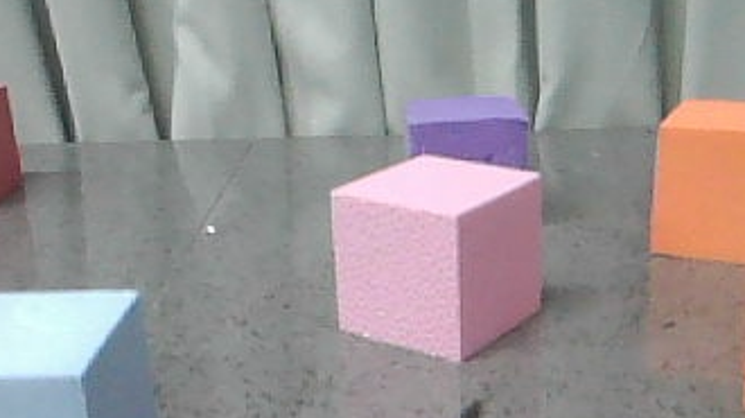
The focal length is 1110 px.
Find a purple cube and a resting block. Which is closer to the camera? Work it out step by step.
Purple cube: at (466, 127), depth ≈ 54.6 cm
Resting block: at (10, 412), depth ≈ 29.5 cm
Comparison: 29.5 < 54.6
Closer to the camera: resting block
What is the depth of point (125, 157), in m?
0.733
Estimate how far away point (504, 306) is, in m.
0.442
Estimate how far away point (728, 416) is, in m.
0.378
